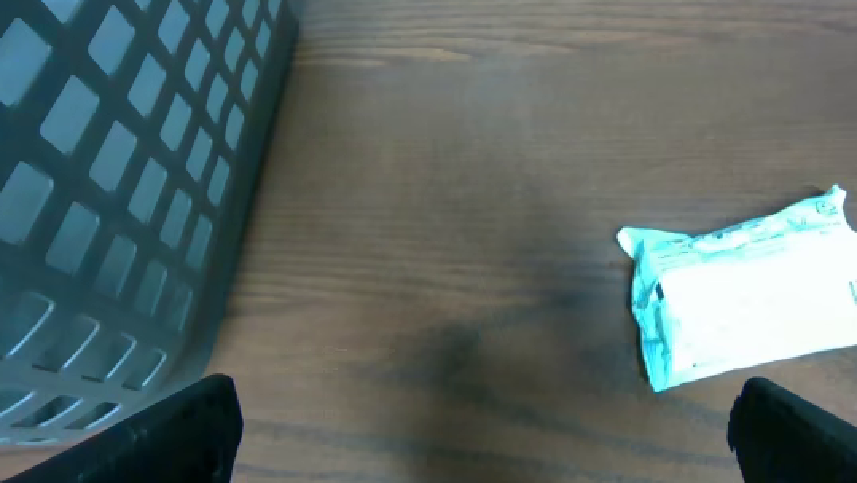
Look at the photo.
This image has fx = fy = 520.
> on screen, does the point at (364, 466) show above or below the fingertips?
In the photo, the point at (364, 466) is below the fingertips.
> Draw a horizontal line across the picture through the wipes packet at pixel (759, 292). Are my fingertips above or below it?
The fingertips appear below the wipes packet at pixel (759, 292) in the picture.
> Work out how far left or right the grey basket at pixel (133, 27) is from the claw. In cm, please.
Estimate: 13.5 centimeters to the left.
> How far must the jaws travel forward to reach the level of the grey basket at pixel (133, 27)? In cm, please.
It's 14.1 centimeters.
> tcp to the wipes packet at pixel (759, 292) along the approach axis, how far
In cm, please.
About 12.9 centimeters along the axis.
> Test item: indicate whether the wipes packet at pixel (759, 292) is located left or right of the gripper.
Right for the wipes packet at pixel (759, 292).
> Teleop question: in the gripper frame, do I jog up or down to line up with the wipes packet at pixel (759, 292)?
Move the gripper down.
